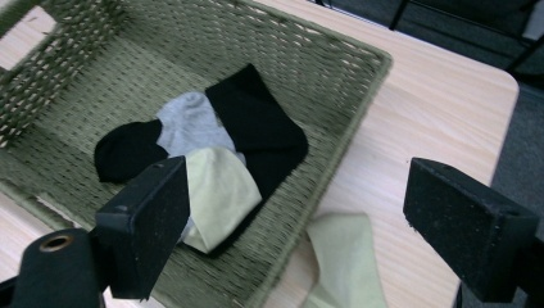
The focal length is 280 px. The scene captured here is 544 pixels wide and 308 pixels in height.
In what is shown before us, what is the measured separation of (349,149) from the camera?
33.8 centimetres

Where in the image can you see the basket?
(359, 96)

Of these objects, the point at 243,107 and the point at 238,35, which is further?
the point at 243,107

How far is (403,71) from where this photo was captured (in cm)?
36.9

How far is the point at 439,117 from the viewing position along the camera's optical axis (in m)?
0.345

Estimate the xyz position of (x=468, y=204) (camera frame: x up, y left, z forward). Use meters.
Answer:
(-0.013, -0.050, 0.070)

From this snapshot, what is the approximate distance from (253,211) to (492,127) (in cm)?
30.5

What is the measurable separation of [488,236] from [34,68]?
451 mm

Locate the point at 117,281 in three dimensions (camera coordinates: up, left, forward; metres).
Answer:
(-0.031, 0.037, 0.066)

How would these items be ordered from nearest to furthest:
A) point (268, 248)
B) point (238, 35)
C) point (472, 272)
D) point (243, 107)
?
1. point (472, 272)
2. point (268, 248)
3. point (238, 35)
4. point (243, 107)

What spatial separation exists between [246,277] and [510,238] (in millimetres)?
269

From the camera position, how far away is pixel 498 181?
919 mm

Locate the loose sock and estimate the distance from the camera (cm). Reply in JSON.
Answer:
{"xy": [343, 263], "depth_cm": 29.7}

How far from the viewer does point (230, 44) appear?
1.129 ft

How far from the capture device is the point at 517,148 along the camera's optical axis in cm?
95.0

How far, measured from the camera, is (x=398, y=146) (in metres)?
0.336

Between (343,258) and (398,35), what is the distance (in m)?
0.309

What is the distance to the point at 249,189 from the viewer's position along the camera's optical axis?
303 millimetres

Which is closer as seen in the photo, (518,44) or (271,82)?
(271,82)
